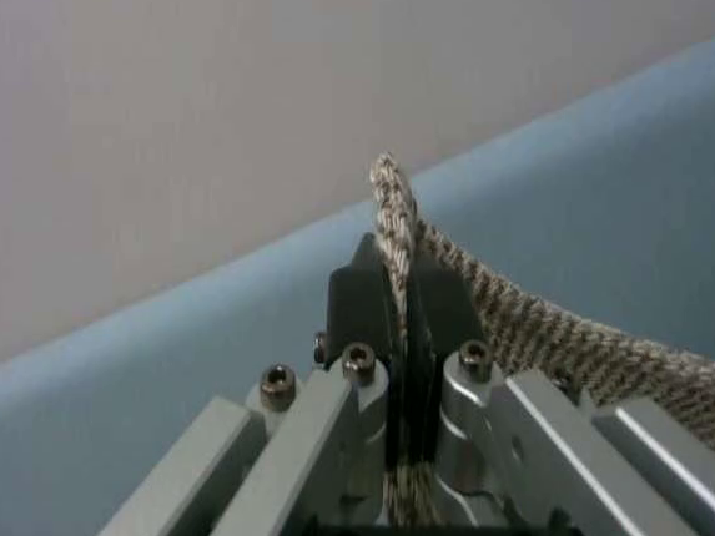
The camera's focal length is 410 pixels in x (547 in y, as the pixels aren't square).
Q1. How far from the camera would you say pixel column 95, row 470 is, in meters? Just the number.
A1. 0.593

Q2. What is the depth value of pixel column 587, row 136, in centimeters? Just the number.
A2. 55.1

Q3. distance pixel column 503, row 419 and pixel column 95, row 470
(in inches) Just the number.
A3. 27.3

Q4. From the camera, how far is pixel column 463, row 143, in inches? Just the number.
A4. 26.1

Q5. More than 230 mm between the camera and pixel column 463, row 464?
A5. No.

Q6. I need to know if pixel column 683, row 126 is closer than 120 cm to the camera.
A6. Yes.

